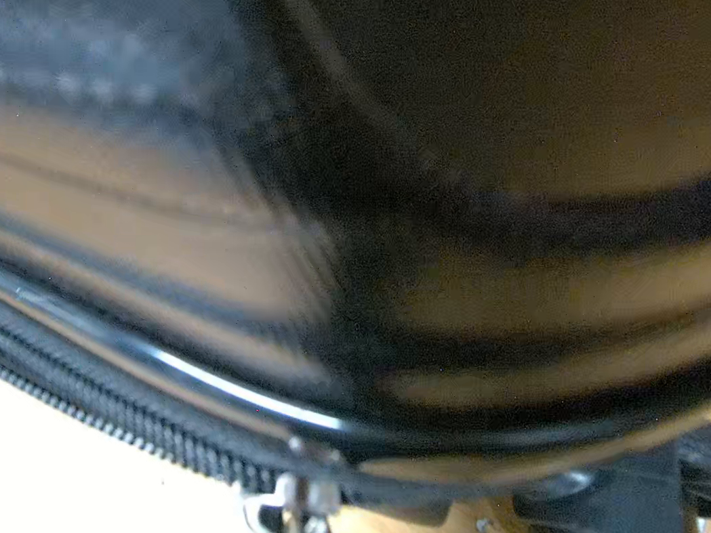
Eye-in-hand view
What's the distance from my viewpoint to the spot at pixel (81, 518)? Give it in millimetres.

150 millimetres

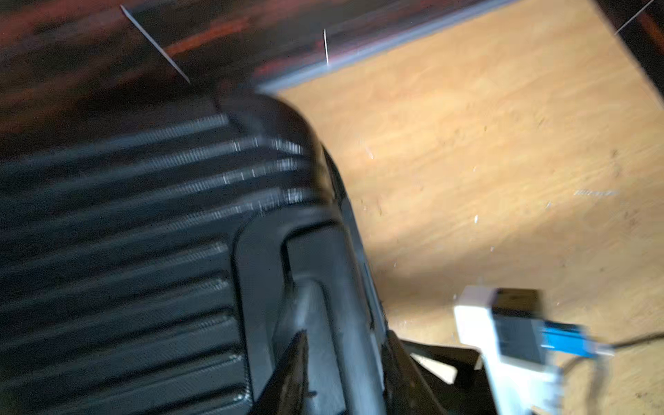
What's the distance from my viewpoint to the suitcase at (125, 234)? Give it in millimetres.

138 millimetres

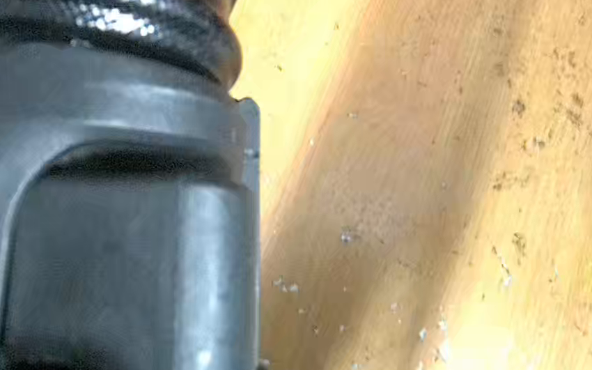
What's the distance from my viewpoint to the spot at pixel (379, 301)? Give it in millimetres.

326 millimetres

